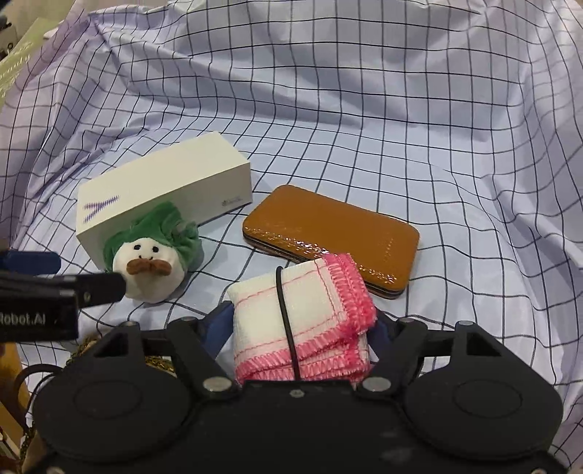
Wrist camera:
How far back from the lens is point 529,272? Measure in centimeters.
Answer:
21.5 cm
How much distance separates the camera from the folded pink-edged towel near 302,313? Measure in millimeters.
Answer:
124 mm
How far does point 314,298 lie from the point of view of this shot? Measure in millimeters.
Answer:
127 mm
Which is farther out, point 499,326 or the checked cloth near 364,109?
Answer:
the checked cloth near 364,109
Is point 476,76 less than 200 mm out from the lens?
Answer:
no
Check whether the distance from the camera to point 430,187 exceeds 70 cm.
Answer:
no
